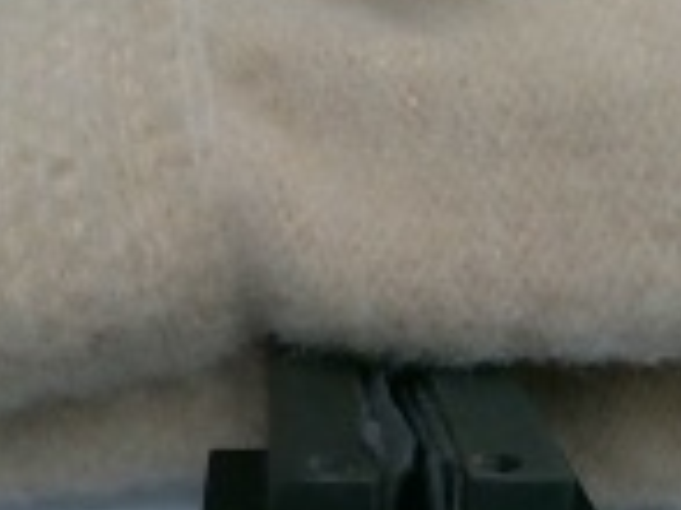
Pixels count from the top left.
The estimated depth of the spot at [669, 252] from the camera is 0.09m.
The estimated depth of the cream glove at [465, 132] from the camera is 0.09m.
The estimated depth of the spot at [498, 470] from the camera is 0.08m.
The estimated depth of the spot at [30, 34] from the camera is 0.09m.
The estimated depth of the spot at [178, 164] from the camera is 0.09m.
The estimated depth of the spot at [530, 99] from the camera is 0.09m.
